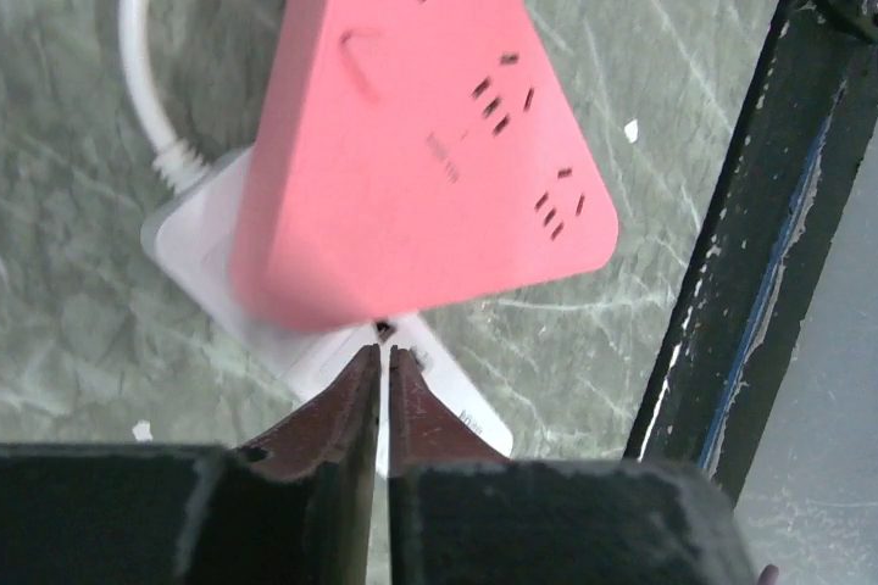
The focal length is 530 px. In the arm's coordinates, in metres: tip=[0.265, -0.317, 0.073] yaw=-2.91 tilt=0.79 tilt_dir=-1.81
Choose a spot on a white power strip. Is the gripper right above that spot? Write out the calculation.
White power strip: at (185, 232)
Spot straight below the gripper: (324, 311)
Error right in the image ≈ -0.048 m
Error up in the image ≈ 0.034 m
Image right, in the arm's axes = (cos(yaw), sin(yaw)) = (cos(-2.91), sin(-2.91)) = (-0.973, -0.230)
Image up, in the arm's axes = (-sin(yaw), cos(yaw)) = (0.230, -0.973)
Move = error right × image right + error up × image up = -0.048 × (-0.973, -0.230) + 0.034 × (0.230, -0.973) = (0.055, -0.022) m
Target = tip + move = (0.265, -0.317) + (0.055, -0.022) = (0.320, -0.339) m
Length of the move = √(0.055² + (-0.022)²) = 0.059 m
Lined up (within 0.02 m)? 0.059 ≥ 0.02, so no
